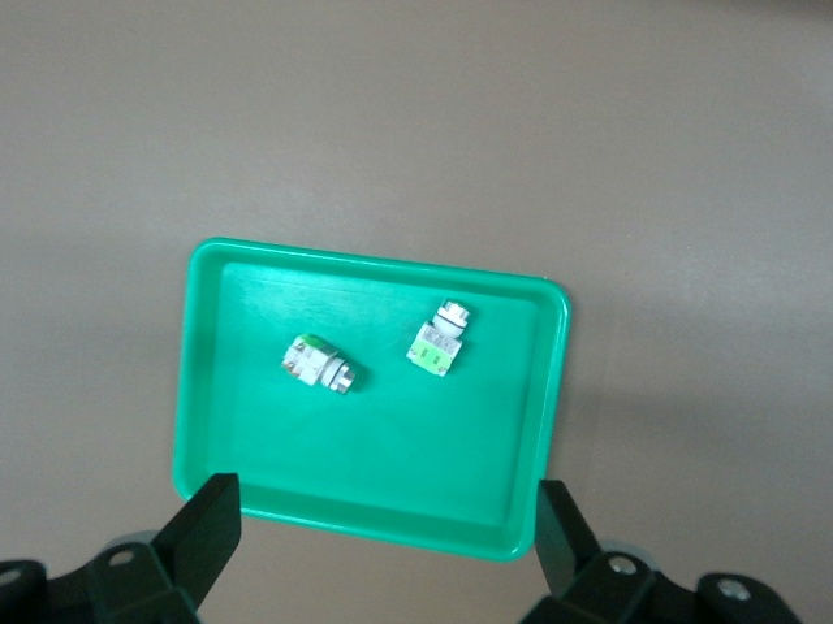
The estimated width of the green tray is 0.341 m.
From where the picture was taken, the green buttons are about 0.435 m away.
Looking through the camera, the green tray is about 0.479 m away.
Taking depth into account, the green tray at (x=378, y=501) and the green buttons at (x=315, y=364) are 0.150 m apart.
